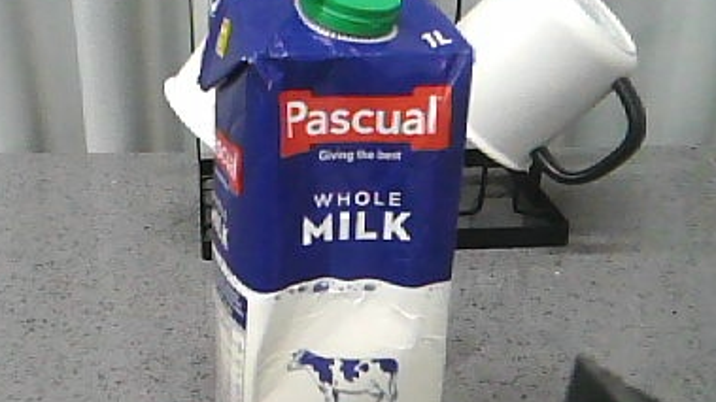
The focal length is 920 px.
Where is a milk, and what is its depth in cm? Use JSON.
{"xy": [337, 127], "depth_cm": 28.2}
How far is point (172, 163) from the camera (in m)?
0.697
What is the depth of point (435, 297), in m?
0.306
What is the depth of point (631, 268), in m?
0.538
